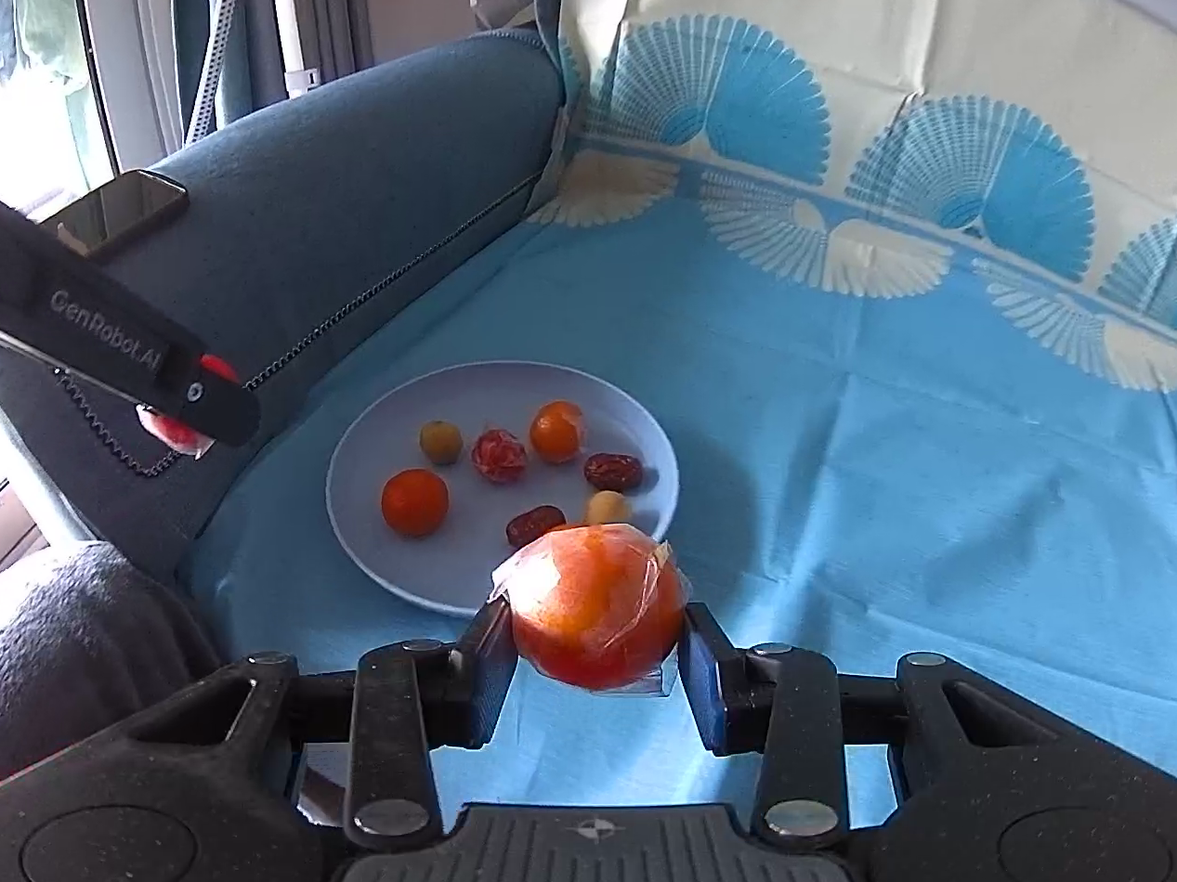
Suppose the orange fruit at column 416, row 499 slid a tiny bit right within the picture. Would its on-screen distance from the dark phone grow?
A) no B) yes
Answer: B
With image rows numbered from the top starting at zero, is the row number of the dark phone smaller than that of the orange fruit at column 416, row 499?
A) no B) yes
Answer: B
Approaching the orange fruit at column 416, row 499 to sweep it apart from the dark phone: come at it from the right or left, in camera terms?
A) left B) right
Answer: A
